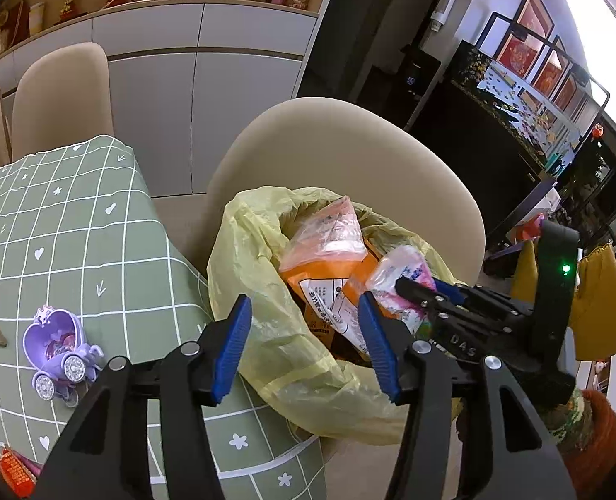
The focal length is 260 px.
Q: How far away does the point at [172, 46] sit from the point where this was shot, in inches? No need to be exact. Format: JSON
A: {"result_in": 23}
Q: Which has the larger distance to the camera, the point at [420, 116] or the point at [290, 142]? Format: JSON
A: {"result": "point at [420, 116]"}
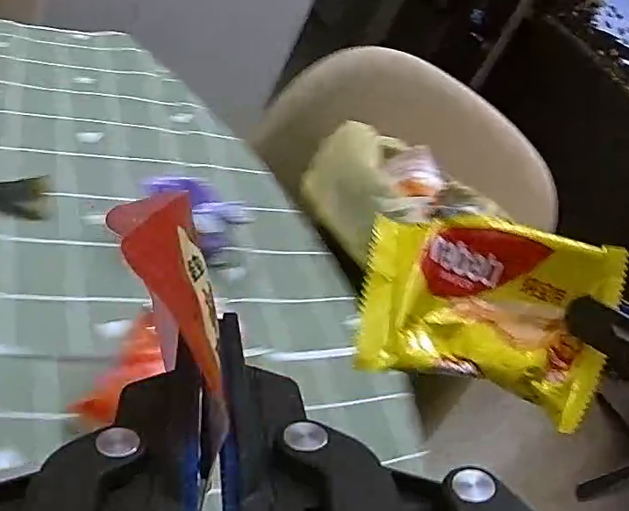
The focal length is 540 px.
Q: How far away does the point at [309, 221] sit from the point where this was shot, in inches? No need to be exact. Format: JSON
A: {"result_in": 20}
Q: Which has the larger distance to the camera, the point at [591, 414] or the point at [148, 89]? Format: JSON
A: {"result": "point at [591, 414]"}
